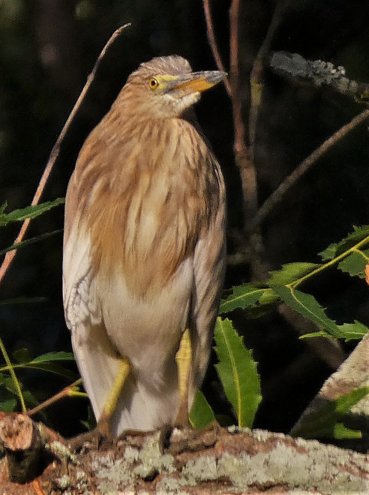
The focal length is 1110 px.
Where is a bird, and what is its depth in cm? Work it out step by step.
Position in the image: (146, 251)
Edge pixels: (134, 430), (158, 58)
Apparent size = sqrt((158 - 134)**2 + (430 - 58)**2) = 373 px
Physical size ~ 32.0 cm
Depth = focal length * physical size / apparent size = 1110 * 32.0 / 373 = 95.2 cm
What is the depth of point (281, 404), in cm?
120.9
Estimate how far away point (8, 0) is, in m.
1.116
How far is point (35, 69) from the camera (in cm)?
111.0
